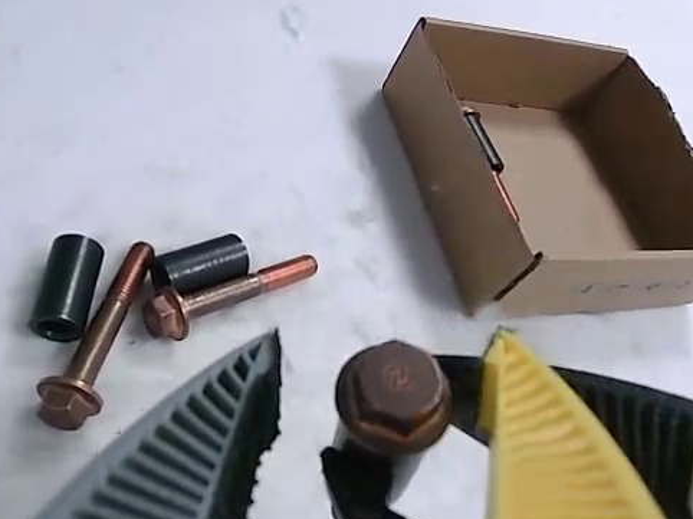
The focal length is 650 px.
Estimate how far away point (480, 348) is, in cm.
28.1
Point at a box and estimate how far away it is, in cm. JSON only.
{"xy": [443, 180], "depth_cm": 30.5}
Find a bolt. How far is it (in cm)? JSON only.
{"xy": [99, 338], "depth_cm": 21.4}
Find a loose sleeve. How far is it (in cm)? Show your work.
Location: (66, 285)
Endpoints: (52, 341), (82, 234)
Size in the image = √((82 - 52)² + (341 - 234)²) = 111 px
Actual size ≈ 3.8 cm
Depth = focal length · actual size / size in the image = 650 · 3.8 / 111 = 22.3 cm
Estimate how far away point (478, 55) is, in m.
0.349
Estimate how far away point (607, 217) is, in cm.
36.8
